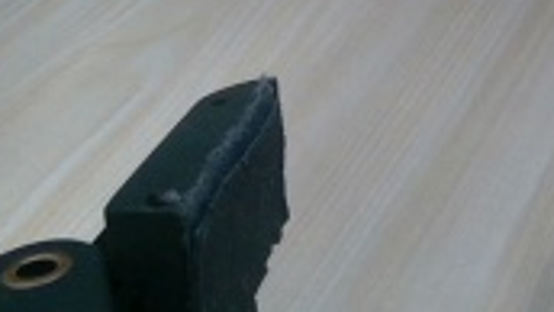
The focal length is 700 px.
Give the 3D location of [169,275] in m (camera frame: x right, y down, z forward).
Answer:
(-0.010, 0.012, 0.074)

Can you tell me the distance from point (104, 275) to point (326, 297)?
112 mm

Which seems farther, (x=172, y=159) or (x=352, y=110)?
(x=352, y=110)

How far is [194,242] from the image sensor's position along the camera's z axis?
0.242 ft

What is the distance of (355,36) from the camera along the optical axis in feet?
0.745

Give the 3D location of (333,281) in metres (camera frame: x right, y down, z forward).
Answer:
(0.015, 0.031, 0.180)

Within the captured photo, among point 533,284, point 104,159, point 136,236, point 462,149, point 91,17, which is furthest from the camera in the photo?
point 91,17

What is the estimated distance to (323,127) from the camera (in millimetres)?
208

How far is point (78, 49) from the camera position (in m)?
0.245

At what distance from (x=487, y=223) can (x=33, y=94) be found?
0.478 feet

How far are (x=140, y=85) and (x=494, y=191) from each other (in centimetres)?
11.5

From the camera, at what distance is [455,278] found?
174mm

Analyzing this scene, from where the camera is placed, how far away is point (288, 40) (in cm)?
23.2

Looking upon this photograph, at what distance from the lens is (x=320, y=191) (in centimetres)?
19.6

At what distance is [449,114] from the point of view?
203mm

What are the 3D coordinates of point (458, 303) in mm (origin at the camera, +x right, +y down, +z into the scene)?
(45, 36, 170)

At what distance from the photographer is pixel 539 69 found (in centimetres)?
20.6

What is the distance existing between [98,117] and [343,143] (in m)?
0.076

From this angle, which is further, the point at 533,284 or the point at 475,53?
the point at 475,53

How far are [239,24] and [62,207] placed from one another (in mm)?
79

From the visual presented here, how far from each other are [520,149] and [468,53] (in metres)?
0.040

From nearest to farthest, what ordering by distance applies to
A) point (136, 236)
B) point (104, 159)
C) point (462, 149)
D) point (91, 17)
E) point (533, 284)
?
point (136, 236), point (533, 284), point (462, 149), point (104, 159), point (91, 17)

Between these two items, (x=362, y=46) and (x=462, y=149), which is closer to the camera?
(x=462, y=149)
